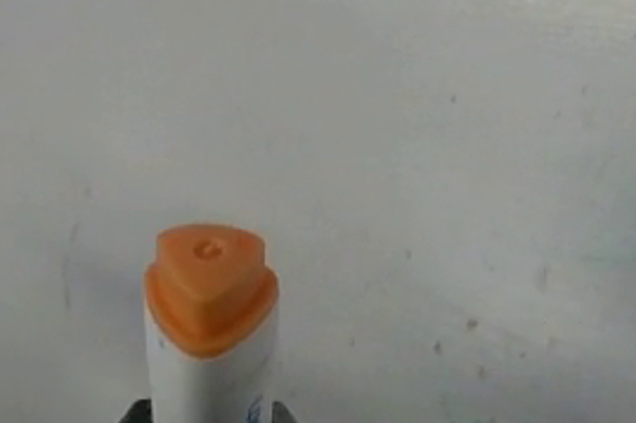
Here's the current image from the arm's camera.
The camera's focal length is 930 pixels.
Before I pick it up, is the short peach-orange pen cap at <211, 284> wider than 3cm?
no
